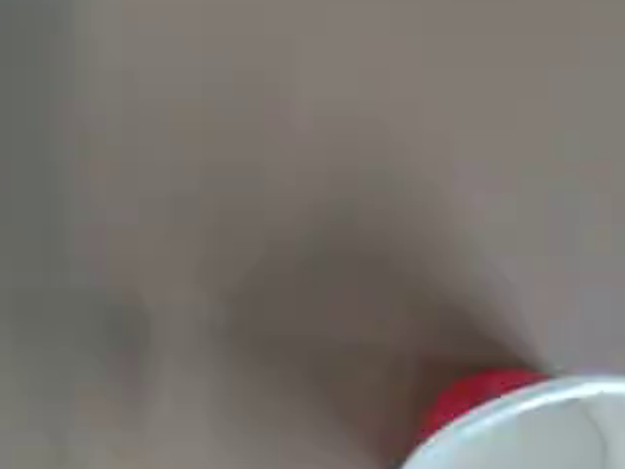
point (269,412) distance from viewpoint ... 21.3 cm.
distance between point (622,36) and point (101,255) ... 16.0 cm.
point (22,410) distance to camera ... 21.2 cm.
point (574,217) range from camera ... 21.5 cm.
